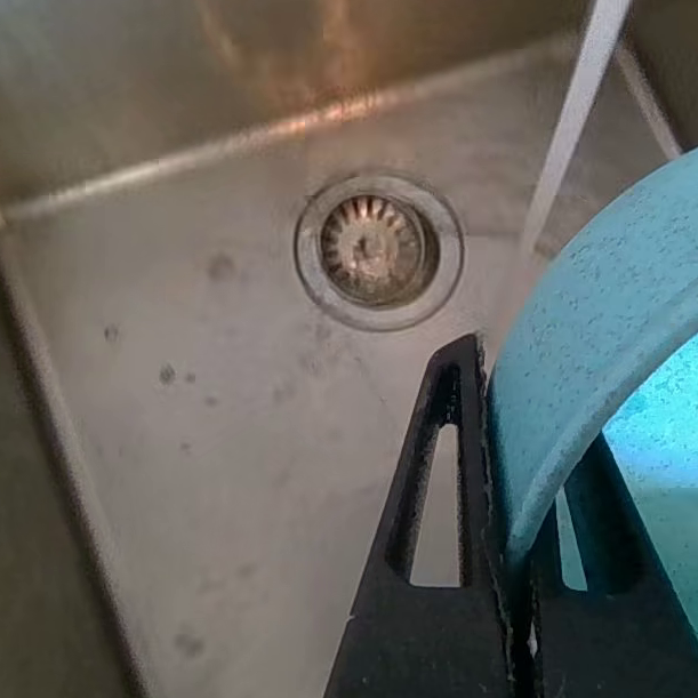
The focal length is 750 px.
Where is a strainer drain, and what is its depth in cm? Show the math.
Pixel: (376, 225)
Edge pixels: (296, 252), (460, 252)
Size in the image = 460 - 296 = 164 px
Real size ≈ 11.5 cm
Depth = focal length * real size / size in the image = 750 * 11.5 / 164 = 52.6 cm
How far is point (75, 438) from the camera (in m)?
0.472
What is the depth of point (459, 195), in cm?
53.2
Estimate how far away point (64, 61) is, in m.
0.407
